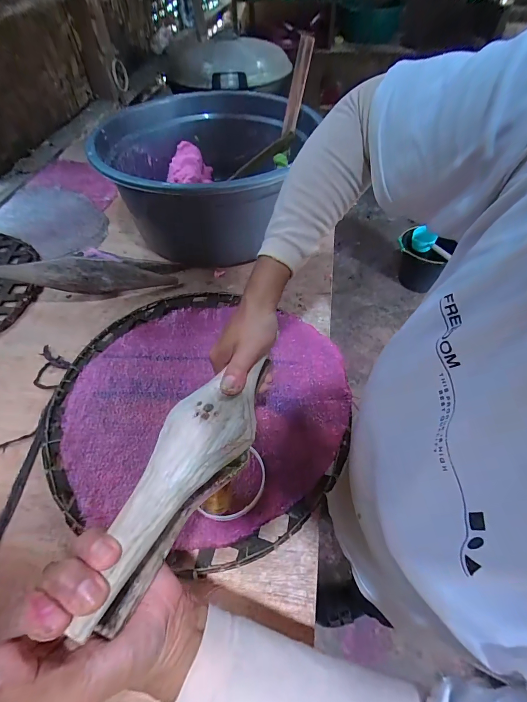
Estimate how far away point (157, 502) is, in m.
0.227
